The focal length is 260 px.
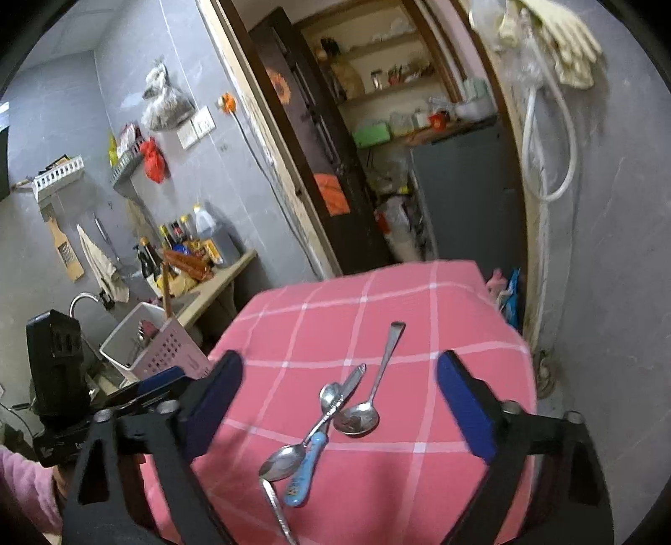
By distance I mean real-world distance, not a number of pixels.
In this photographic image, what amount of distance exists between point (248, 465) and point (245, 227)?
0.78 m

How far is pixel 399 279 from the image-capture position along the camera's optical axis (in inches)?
14.92

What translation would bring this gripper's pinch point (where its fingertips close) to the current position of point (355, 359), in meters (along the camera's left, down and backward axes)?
(-0.021, 0.055, -0.168)

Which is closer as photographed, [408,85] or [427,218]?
[427,218]

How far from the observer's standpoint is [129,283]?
0.84 m

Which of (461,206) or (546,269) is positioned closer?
(546,269)

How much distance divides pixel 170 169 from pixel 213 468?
3.292 ft

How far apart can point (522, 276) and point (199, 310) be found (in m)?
1.11

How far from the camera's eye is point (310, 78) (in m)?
1.15

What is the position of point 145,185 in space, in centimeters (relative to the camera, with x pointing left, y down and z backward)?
(85.7, -43.6, -86.0)

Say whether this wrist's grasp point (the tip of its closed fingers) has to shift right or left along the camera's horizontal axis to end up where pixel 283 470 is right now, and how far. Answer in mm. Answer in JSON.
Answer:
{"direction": "left", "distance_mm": 55}

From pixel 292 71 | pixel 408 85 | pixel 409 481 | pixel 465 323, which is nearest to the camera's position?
pixel 409 481

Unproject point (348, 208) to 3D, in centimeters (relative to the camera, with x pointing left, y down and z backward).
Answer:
(-7.0, -45.4, -154.7)

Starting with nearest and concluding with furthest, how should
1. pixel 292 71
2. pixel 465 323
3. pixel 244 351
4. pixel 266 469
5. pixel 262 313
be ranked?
1. pixel 266 469
2. pixel 465 323
3. pixel 244 351
4. pixel 262 313
5. pixel 292 71

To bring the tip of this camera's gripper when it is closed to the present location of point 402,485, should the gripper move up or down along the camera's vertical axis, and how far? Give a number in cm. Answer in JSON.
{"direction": "down", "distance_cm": 11.9}

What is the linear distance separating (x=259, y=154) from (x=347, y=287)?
543 millimetres

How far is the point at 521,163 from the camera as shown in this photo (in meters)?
0.53

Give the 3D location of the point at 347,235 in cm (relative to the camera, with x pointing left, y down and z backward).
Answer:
(-6.5, -30.1, -165.3)

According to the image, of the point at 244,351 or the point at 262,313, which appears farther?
the point at 262,313

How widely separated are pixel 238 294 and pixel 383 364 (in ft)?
3.01

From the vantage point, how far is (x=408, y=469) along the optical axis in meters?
0.16

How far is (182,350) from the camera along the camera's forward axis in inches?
12.42

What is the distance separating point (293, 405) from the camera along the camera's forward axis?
0.28 m

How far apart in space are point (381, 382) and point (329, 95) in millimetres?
1619

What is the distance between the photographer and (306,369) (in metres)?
0.32

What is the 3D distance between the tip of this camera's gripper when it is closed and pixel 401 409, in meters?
0.13

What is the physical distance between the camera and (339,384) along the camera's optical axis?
280 millimetres
